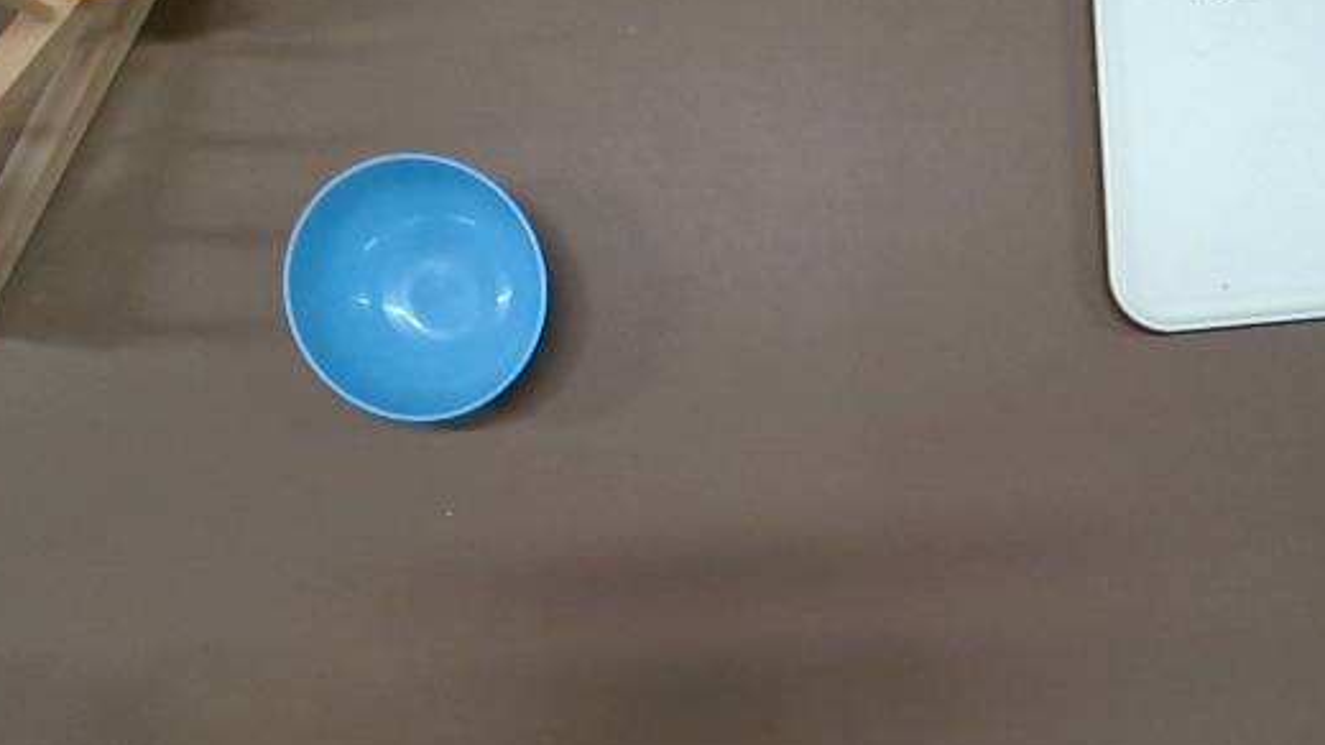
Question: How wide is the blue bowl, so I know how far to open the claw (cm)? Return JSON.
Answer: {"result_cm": 13.1}

